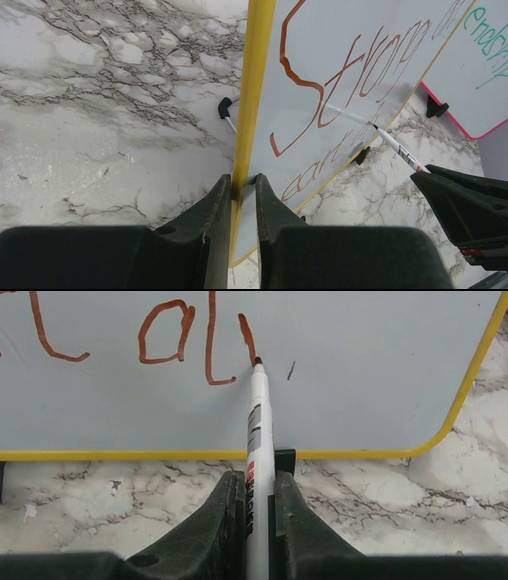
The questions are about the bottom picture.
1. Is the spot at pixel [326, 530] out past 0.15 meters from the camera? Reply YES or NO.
NO
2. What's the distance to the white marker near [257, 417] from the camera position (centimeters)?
16.5 centimeters
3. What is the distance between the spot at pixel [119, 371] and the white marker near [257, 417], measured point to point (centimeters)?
7.5 centimeters
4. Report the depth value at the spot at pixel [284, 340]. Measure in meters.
0.192 meters
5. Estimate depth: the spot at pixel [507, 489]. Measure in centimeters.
28.4 centimeters
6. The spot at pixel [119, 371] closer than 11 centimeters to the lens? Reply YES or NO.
NO
